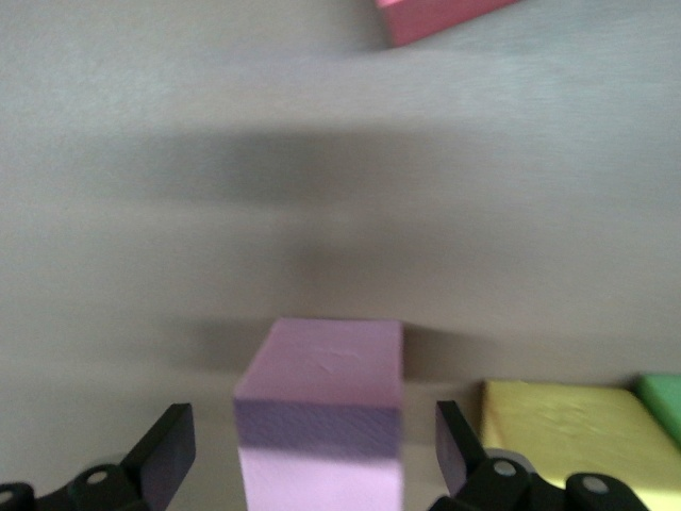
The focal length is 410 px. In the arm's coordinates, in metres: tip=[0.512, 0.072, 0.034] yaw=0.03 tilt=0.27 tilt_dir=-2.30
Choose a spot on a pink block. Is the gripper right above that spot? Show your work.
Pink block: at (317, 396)
Spot straight below the gripper: (315, 407)
Error right in the picture ≈ 0.007 m
Error up in the picture ≈ 0.022 m
Picture right, in the arm's axes = (cos(yaw), sin(yaw)) = (cos(0.03), sin(0.03)) = (1.000, 0.030)
Picture up, in the arm's axes = (-sin(yaw), cos(yaw)) = (-0.030, 1.000)
Move = error right × picture right + error up × picture up = 0.007 × (1.000, 0.030) + 0.022 × (-0.030, 1.000) = (0.006, 0.022) m
Target = tip + move = (0.512, 0.072) + (0.006, 0.022) = (0.518, 0.094) m
Length of the move = √(0.006² + 0.022²) = 0.023 m
Lined up (within 0.02 m)? 0.023 ≥ 0.02, so no
